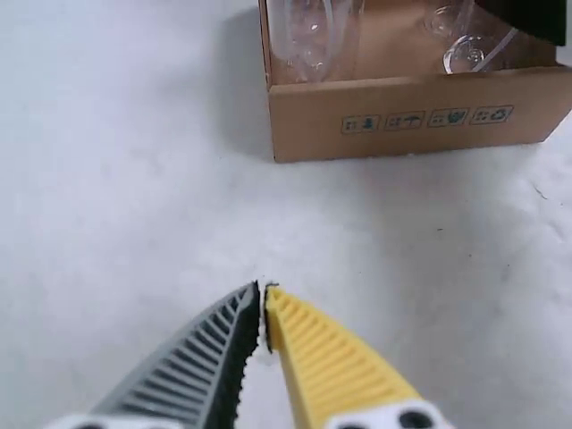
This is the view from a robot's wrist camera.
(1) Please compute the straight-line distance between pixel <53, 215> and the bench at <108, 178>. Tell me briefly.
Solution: The direct distance between pixel <53, 215> and the bench at <108, 178> works out to 3.4 cm.
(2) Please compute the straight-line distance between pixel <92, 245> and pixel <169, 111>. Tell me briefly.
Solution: The direct distance between pixel <92, 245> and pixel <169, 111> works out to 9.6 cm.
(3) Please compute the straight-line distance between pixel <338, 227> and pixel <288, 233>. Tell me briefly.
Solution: The direct distance between pixel <338, 227> and pixel <288, 233> works out to 2.6 cm.
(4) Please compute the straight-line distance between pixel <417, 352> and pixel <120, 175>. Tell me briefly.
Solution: The direct distance between pixel <417, 352> and pixel <120, 175> works out to 18.0 cm.
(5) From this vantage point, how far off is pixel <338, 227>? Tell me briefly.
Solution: The estimated depth of pixel <338, 227> from the camera is 20.7 cm.
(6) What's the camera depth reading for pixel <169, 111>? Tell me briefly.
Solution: The distance from the camera to pixel <169, 111> is 25.3 cm.
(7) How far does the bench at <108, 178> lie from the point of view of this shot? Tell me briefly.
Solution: Measured from the camera, the bench at <108, 178> is 22.8 cm away.
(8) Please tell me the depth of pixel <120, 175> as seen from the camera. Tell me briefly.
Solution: Seen from the camera, pixel <120, 175> lies at a depth of 22.8 cm.
